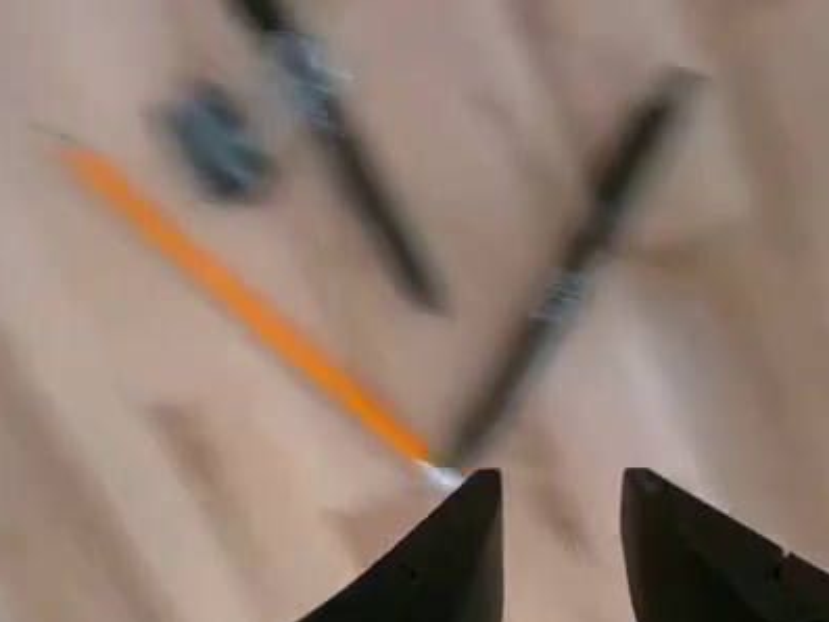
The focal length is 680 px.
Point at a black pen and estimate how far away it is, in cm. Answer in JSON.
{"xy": [623, 180], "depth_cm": 19.8}
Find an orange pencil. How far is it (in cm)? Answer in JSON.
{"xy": [103, 178], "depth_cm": 22.0}
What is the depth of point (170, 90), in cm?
21.2
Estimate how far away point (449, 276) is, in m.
0.217
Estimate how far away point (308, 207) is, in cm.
21.7
